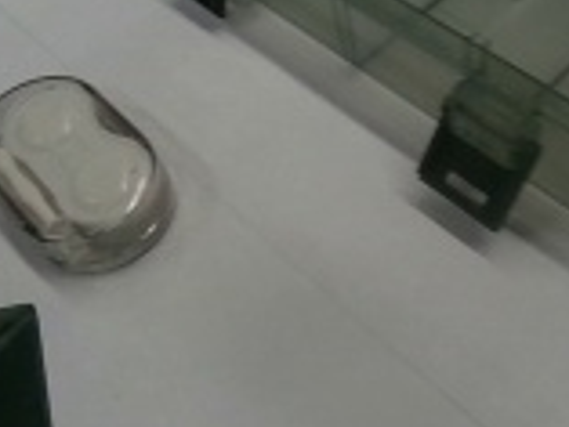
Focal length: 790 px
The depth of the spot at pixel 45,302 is 221 mm.
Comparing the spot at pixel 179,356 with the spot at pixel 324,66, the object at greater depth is the spot at pixel 324,66.
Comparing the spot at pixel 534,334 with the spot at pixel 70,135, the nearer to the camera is the spot at pixel 534,334.
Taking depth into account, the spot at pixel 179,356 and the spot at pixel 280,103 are 84 mm apart.
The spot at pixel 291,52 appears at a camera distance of 252 mm.
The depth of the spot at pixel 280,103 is 242 mm.
